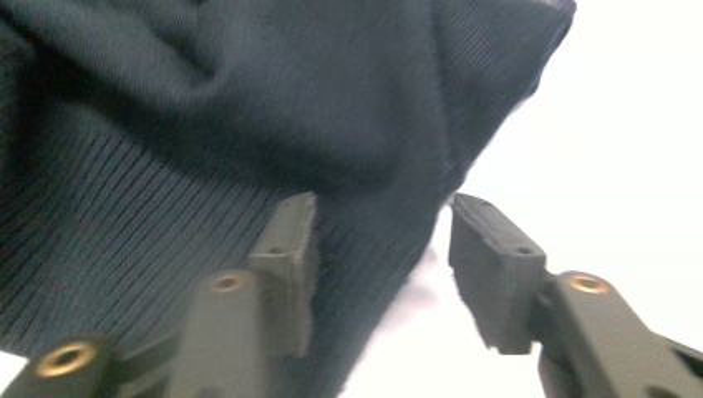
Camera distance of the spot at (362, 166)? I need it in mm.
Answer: 131 mm
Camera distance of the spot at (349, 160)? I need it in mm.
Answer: 131 mm
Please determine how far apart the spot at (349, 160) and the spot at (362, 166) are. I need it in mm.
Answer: 5 mm
